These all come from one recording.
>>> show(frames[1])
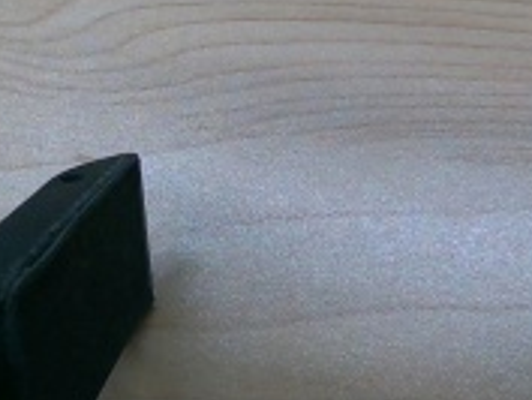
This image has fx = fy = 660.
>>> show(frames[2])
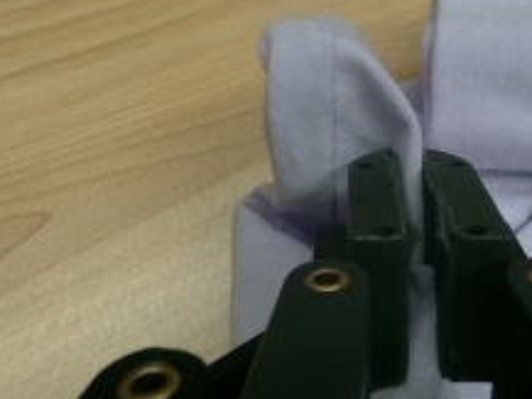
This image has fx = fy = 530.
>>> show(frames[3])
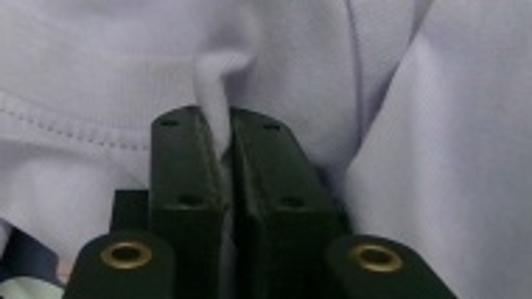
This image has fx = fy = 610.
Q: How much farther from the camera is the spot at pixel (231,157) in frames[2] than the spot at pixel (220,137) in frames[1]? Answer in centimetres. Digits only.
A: 3.9
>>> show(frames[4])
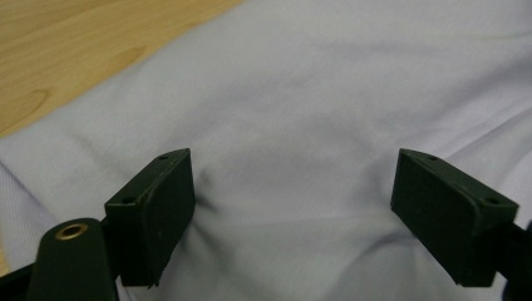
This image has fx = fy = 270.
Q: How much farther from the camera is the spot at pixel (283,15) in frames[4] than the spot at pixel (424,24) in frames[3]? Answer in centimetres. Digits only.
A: 4.6
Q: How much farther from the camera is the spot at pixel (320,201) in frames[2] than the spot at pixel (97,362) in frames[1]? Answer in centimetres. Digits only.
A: 2.9
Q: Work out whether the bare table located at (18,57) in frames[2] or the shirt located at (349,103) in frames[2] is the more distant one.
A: bare table
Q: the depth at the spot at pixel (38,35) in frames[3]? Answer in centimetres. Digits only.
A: 12.5
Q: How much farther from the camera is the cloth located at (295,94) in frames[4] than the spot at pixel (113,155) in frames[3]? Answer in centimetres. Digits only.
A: 2.0
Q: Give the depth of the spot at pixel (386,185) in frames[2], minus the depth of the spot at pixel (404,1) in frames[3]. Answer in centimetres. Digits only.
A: -2.3
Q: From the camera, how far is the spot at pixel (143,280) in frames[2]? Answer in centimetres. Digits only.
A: 14.1
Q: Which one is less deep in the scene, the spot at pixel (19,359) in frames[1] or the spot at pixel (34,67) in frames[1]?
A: spot at pixel (19,359) in frames[1]
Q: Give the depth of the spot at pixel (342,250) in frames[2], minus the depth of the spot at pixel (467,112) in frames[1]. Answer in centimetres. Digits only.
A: -2.8
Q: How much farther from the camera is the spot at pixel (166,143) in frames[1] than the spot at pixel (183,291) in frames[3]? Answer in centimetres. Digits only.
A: 4.1
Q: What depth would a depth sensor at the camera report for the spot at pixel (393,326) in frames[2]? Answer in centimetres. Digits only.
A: 7.6
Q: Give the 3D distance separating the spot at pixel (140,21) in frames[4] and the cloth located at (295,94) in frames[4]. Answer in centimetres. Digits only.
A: 10.5
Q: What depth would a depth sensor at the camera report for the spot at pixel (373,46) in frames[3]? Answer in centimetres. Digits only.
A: 10.8
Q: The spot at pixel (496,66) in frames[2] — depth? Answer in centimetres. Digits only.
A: 12.3
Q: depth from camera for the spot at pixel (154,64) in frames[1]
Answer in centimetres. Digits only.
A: 12.4
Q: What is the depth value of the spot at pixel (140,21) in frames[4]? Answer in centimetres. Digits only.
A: 15.9
